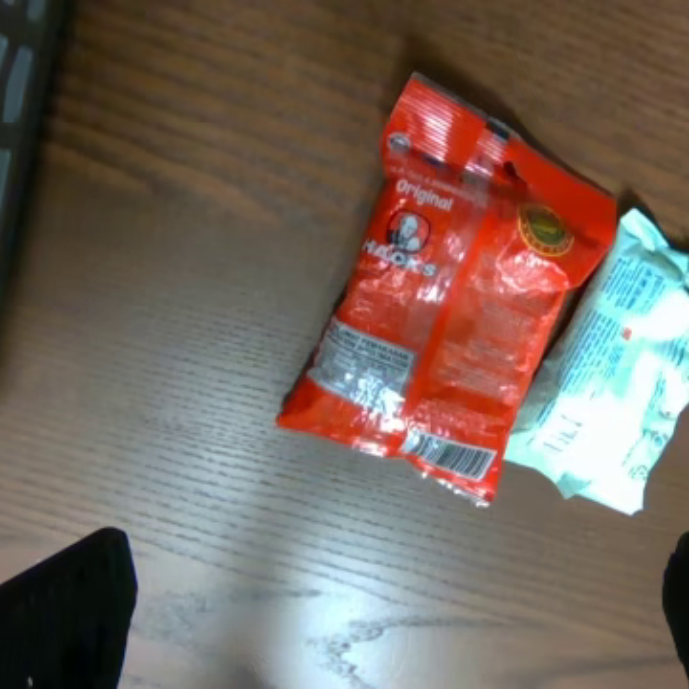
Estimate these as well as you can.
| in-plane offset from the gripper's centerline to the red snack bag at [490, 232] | 1.6 in right, 0.0 in up |
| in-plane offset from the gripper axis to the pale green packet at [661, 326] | 4.8 in right, 1.8 in down |
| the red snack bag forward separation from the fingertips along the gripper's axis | 7.2 in |
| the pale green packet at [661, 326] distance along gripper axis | 7.4 in |
